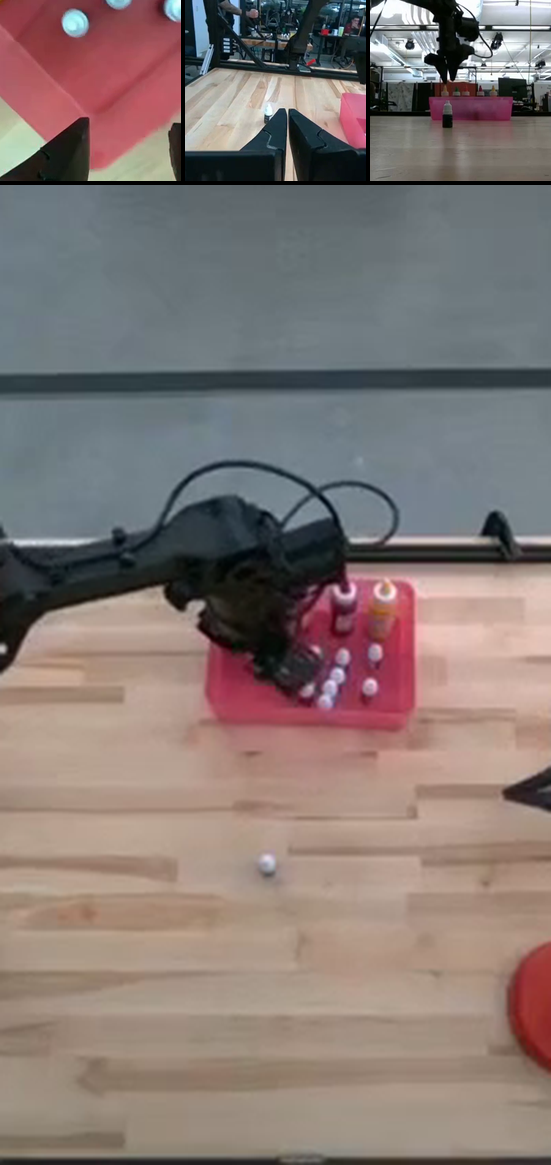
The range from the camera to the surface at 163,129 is nine inches.
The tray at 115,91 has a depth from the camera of nine inches.
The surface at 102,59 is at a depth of nine inches.
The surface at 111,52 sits eight inches from the camera.
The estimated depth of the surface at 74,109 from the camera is nine inches.
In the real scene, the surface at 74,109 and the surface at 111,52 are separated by two inches, point to point.
